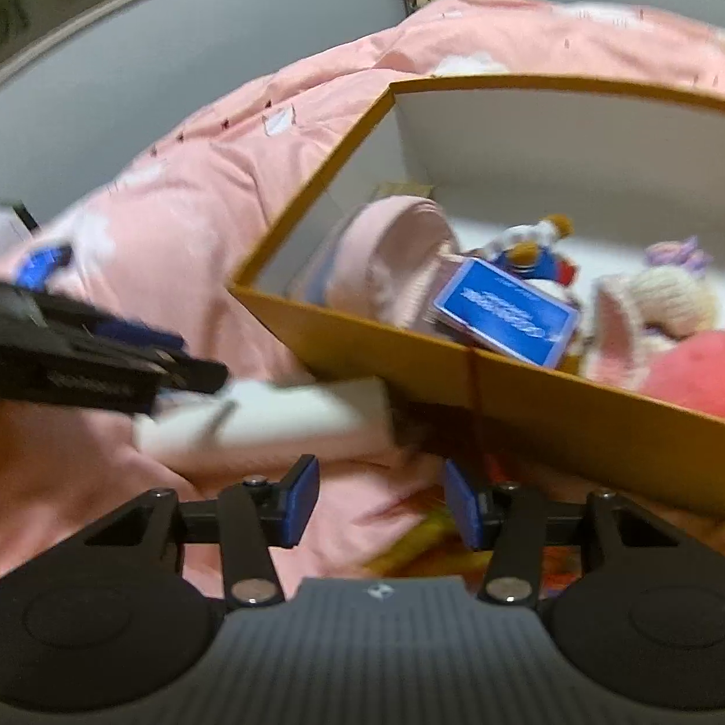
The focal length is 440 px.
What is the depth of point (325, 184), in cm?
27.5
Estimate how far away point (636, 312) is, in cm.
16.5
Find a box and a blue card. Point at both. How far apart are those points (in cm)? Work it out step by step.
Box: at (643, 164), depth ≈ 24.4 cm
Blue card: at (504, 313), depth ≈ 19.0 cm
Gap in the image plane ≈ 17.5 cm
Depth gap = 24.4 - 19.0 = 5.4 cm
Total distance = √(gap in the image plane² + depth gap²) = √(17.5² + 5.4²) = 18.3 cm
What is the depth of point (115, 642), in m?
0.040
